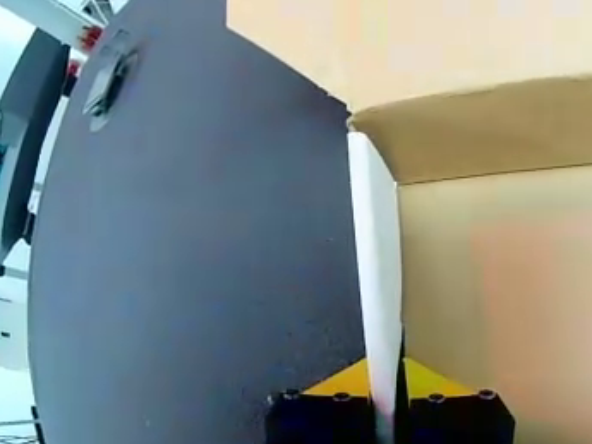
Quick check: how far is point [465, 419] from the thin white side wall at [374, 256]? A rough figure will do. Answer in a sentence.
Measured in 3D, the distance from point [465, 419] to the thin white side wall at [374, 256] is 0.04 m.
What's the camera depth reading for point [220, 187]? A rough figure will do. Answer in a sentence.
Relative to the camera, point [220, 187] sits at a depth of 0.17 m.
As seen in the photo, which lies farther from the camera: point [465, 419] or the thin white side wall at [374, 256]? Answer in a sentence.
Depth comparison of point [465, 419] and the thin white side wall at [374, 256]: the farther is the thin white side wall at [374, 256].
